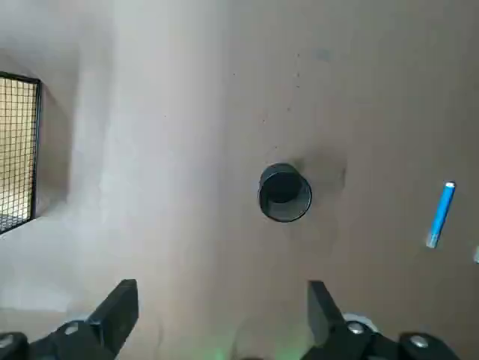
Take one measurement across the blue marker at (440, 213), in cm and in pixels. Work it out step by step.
Real size ≈ 14.0 cm
Opposite edges: (430, 248), (451, 181)
Size in pixels = √((451 - 430)² + (248 - 181)²) = 70 px
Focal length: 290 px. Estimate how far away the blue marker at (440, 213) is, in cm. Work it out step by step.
Distance = focal length · real size / size in pixels = 290 · 14.0 / 70 = 58.0 cm
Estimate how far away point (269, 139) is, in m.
0.56
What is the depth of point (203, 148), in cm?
57.0
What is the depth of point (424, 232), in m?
0.58
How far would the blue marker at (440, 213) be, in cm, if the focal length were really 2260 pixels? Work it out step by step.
Distance = focal length · real size / size in pixels = 2260 · 14.0 / 70 = 452.0 cm
